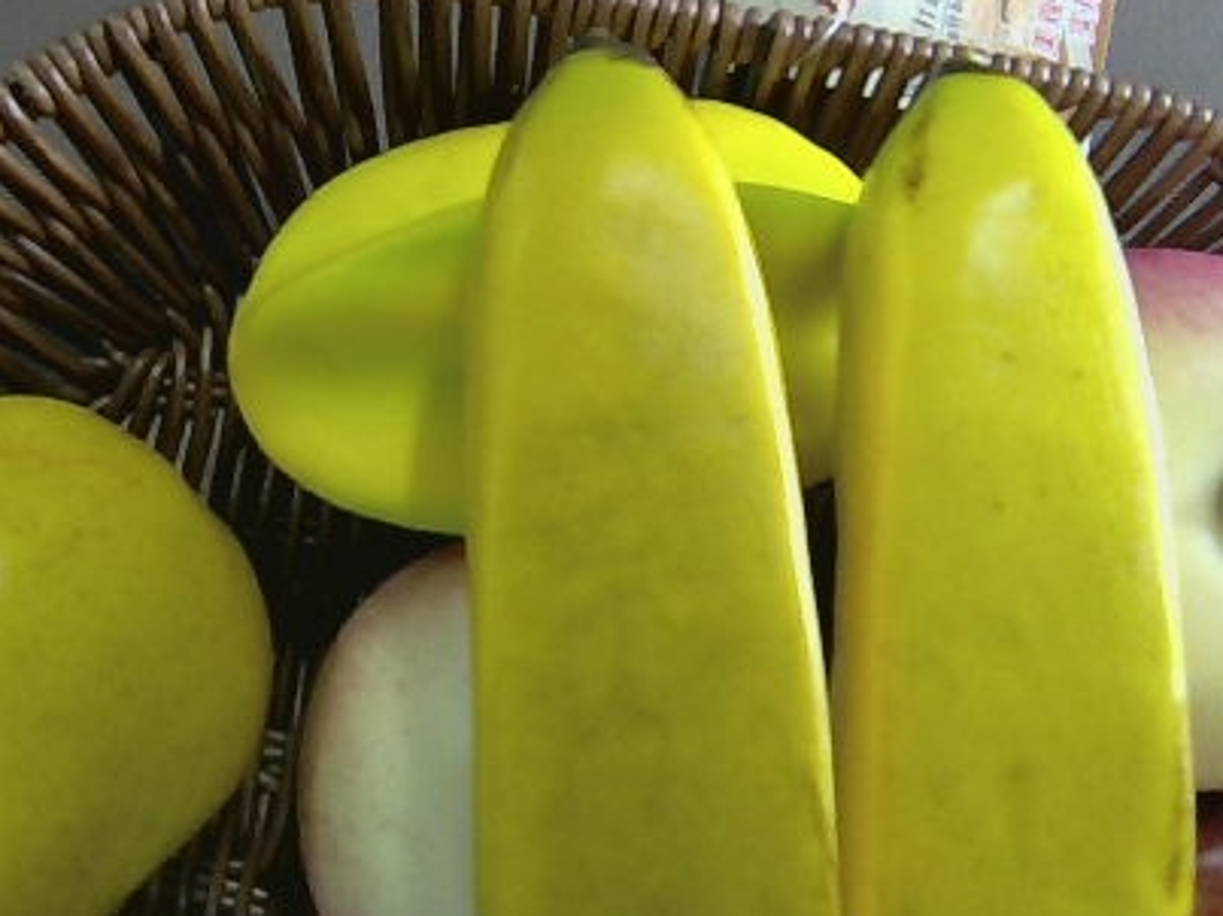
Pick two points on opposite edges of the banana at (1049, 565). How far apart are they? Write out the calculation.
Real span ≈ 3.5 cm
Edges: (839, 565), (1169, 565)
Span in pixels = 1169 − 839 = 330 px
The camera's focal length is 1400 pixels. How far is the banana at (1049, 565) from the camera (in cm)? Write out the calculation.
Distance from the camera = focal length × real span ÷ span in pixels = 1400 × 3.5 ÷ 330 = 14.8 cm
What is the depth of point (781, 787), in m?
0.145
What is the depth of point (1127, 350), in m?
0.159
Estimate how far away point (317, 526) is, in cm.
24.7
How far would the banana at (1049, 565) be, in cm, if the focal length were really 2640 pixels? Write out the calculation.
Distance from the camera = focal length × real span ÷ span in pixels = 2640 × 3.5 ÷ 330 = 28.0 cm
